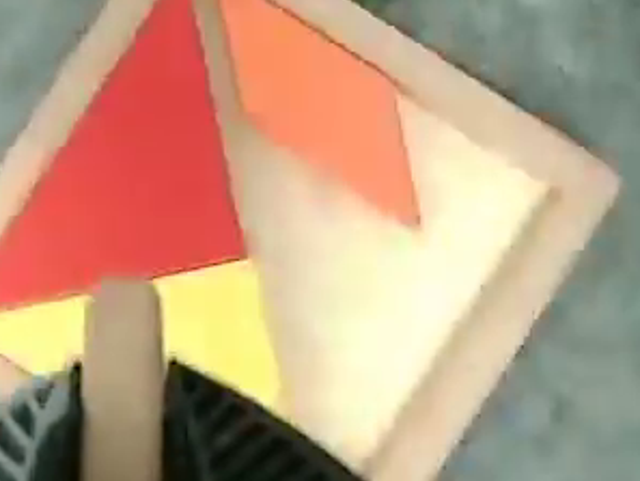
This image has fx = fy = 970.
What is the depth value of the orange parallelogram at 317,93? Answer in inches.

roughly 9.1 inches

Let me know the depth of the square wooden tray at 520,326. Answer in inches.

roughly 9.0 inches

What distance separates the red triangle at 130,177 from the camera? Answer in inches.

roughly 8.9 inches

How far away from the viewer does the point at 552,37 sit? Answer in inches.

roughly 9.6 inches

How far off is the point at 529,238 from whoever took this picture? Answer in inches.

roughly 9.1 inches

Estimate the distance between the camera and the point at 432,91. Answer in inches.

roughly 9.2 inches

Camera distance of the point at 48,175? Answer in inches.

roughly 8.8 inches

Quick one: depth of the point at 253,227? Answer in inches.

roughly 9.1 inches

